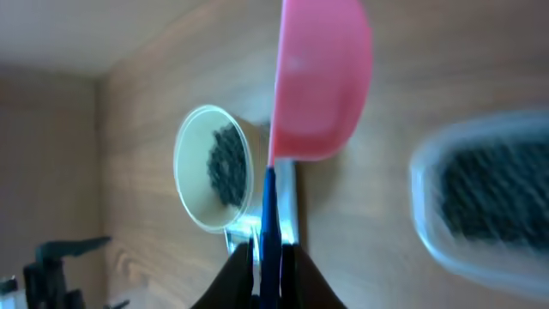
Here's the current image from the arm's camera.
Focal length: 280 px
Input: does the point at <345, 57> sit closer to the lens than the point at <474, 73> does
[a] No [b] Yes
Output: [b] Yes
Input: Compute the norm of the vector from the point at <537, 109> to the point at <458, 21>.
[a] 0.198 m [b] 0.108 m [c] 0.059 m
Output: [b] 0.108 m
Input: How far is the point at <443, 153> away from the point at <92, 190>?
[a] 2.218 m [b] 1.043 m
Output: [b] 1.043 m
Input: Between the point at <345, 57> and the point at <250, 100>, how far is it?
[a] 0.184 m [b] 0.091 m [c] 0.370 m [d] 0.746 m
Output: [c] 0.370 m
